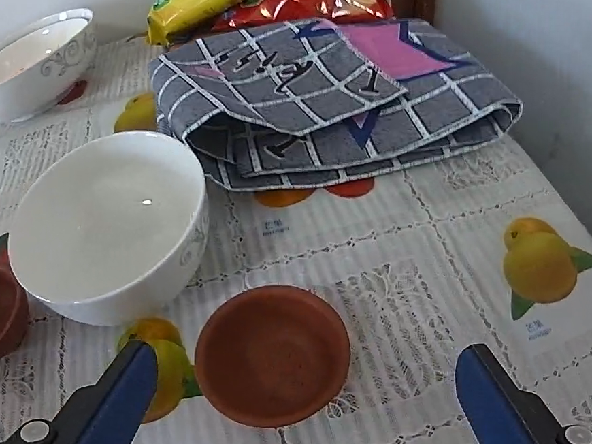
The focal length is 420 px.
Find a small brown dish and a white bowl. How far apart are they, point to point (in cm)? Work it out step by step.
Small brown dish: at (273, 352), depth ~ 19.8 cm
White bowl: at (107, 235), depth ~ 25.6 cm
Offset in the image plane ~ 12.9 cm
Depth offset = 25.6 - 19.8 = 5.8 cm
Straight-line distance = sqrt(offset in the image plane**2 + depth offset**2) = sqrt(12.9**2 + 5.8**2) = 14.1 cm
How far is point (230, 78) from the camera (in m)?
0.320
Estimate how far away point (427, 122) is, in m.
0.279
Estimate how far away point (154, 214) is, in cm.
25.2
